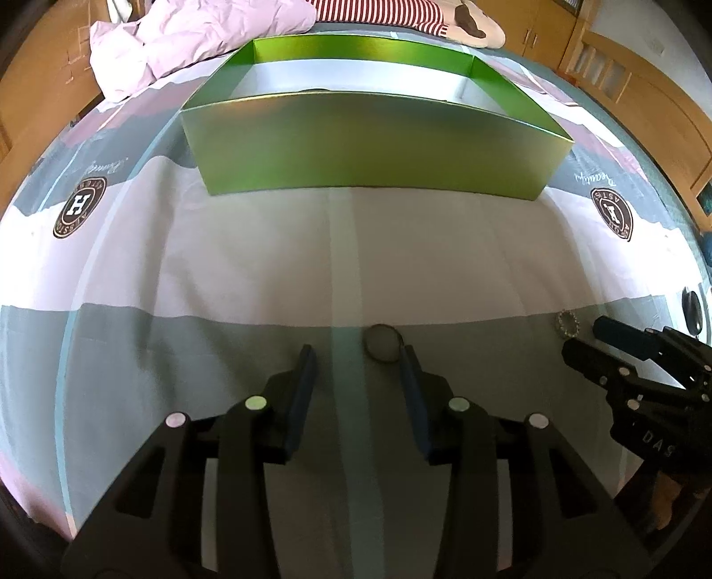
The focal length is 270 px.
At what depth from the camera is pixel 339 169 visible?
0.17 metres

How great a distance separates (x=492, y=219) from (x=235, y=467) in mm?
208

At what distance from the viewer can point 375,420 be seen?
0.11 m

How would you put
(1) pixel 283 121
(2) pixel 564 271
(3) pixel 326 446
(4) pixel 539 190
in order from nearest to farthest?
(3) pixel 326 446 → (1) pixel 283 121 → (2) pixel 564 271 → (4) pixel 539 190

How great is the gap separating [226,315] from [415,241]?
117 millimetres

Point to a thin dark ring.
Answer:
[382,341]

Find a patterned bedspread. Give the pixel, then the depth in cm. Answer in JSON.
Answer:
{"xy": [445, 249], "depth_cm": 16.4}

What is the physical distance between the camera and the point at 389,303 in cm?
14.4

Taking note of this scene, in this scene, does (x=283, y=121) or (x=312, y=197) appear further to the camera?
(x=312, y=197)

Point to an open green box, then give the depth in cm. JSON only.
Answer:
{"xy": [369, 147], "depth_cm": 15.3}

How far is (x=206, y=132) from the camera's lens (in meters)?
0.12

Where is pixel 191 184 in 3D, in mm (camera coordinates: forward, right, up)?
(175, -127, 76)

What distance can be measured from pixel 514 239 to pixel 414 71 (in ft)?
0.81

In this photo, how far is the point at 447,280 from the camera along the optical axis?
15.3cm

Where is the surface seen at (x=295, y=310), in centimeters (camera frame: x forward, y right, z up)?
(13.7, -3.1, -1.4)

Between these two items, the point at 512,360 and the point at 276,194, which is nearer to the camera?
the point at 512,360

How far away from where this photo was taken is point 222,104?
0.365 ft

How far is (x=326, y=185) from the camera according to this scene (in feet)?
0.58

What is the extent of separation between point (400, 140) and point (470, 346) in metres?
0.13

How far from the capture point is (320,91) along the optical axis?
11.7 cm
